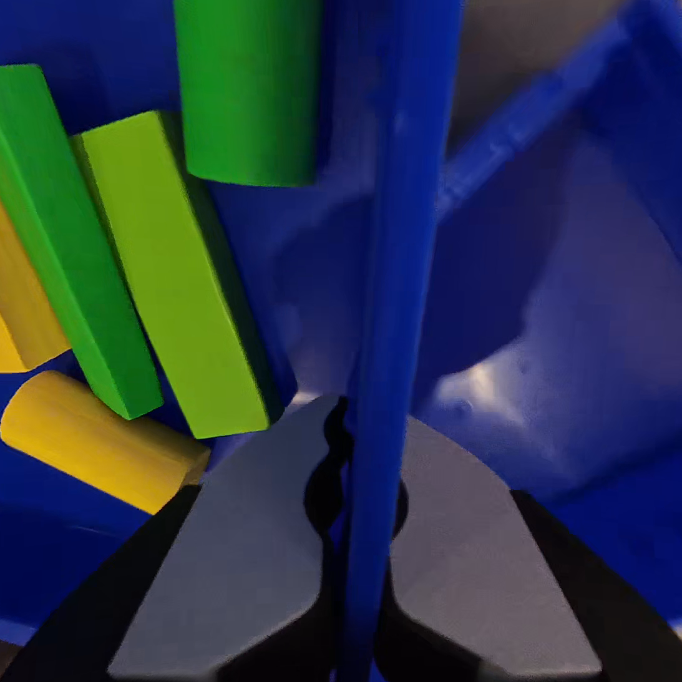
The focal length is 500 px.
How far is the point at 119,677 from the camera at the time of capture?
5.8 centimetres

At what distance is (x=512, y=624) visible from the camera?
0.207 feet

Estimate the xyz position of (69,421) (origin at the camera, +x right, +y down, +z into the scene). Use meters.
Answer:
(-0.087, 0.028, 0.163)

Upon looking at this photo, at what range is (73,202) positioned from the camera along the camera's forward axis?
0.143 meters

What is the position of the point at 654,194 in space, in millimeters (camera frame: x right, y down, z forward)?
(141, -62, 234)

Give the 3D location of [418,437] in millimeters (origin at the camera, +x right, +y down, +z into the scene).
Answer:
(17, 22, 109)

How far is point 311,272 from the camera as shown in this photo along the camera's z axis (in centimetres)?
15.5

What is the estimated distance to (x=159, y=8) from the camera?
0.472ft

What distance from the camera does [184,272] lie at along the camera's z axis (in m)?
0.148

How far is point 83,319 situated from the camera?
0.146 meters

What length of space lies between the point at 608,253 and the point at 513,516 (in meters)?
0.219

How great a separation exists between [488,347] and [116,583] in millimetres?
249

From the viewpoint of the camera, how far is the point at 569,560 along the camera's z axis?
0.074 meters

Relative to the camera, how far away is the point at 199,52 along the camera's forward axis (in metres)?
0.117
